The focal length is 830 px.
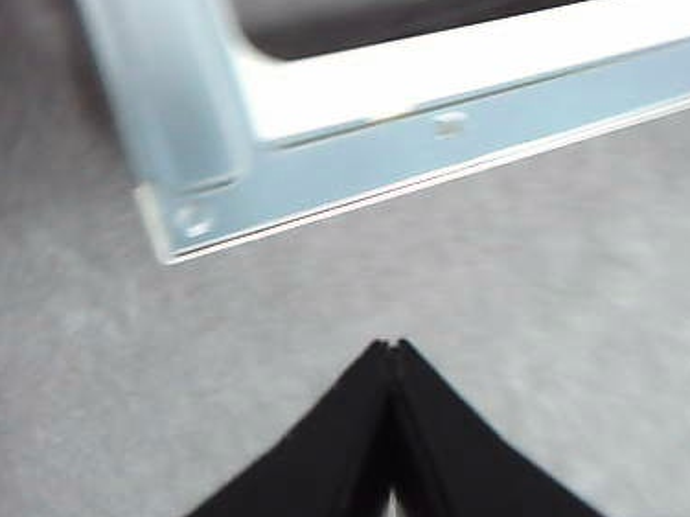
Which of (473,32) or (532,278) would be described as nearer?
(473,32)

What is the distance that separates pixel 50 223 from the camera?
9.18 inches

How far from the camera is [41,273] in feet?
0.762

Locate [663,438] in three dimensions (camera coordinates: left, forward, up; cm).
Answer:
(-12.5, 32.8, -7.0)

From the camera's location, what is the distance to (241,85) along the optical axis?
0.207m

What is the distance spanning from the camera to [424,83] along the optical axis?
229mm

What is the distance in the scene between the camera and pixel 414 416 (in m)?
0.104

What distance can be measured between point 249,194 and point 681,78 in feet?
0.511

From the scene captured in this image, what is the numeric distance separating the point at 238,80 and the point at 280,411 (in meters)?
0.106

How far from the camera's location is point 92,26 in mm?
196

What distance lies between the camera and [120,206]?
0.241m

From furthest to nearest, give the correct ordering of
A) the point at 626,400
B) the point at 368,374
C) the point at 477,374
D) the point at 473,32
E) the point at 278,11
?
the point at 626,400 > the point at 477,374 > the point at 278,11 > the point at 473,32 > the point at 368,374

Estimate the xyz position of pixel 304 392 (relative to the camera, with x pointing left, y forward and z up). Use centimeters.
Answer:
(1.2, 26.4, -4.2)

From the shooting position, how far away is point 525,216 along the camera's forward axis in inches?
11.87

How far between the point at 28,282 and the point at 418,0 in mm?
155

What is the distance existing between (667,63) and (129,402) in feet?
0.651

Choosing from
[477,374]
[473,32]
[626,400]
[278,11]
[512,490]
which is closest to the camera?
[512,490]

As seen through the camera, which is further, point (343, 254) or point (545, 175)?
point (545, 175)

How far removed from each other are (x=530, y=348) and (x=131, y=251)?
14.5cm

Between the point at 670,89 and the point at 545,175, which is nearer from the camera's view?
the point at 670,89

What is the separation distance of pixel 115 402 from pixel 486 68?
0.141 m

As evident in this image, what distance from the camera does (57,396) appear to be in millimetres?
234

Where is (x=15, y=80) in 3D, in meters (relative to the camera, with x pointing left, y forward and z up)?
(0.089, 0.230, 0.049)
